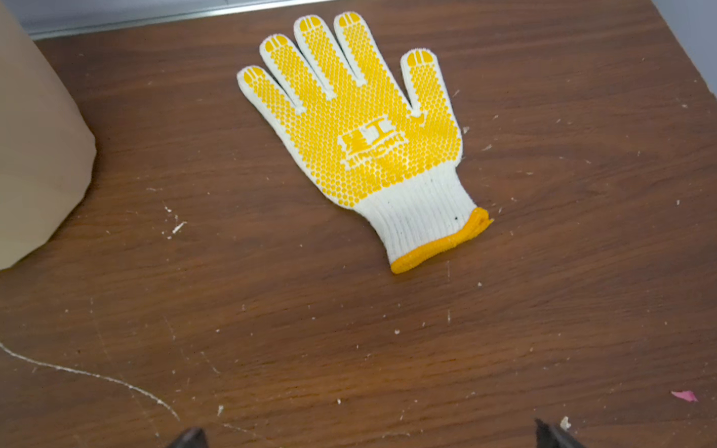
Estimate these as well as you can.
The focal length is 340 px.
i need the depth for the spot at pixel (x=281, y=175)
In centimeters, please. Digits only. 25.5
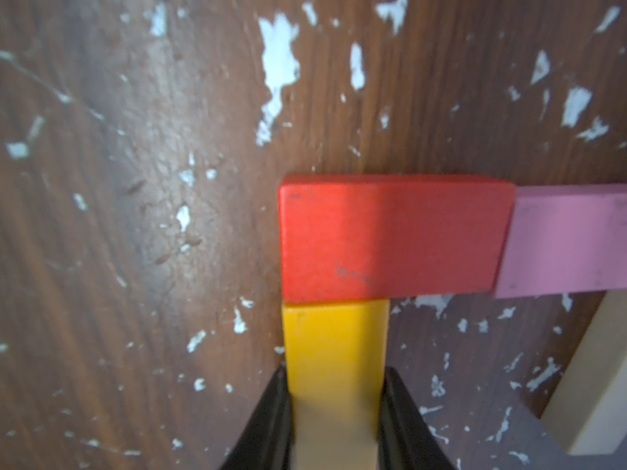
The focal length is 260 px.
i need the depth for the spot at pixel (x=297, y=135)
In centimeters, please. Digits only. 7.0
